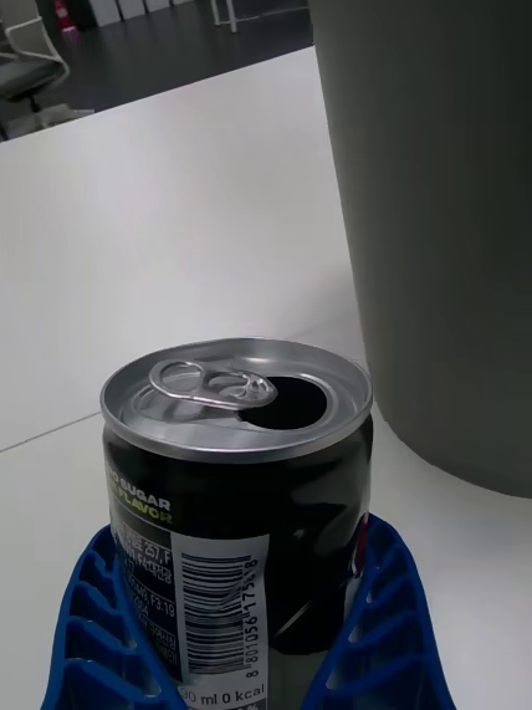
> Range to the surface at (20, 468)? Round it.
28cm
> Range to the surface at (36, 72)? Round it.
270cm
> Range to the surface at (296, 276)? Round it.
37cm
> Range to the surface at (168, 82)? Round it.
324cm
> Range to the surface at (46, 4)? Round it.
419cm
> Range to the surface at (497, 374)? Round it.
17cm
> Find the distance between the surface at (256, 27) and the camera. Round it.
384cm
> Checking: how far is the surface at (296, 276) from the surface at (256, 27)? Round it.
428cm
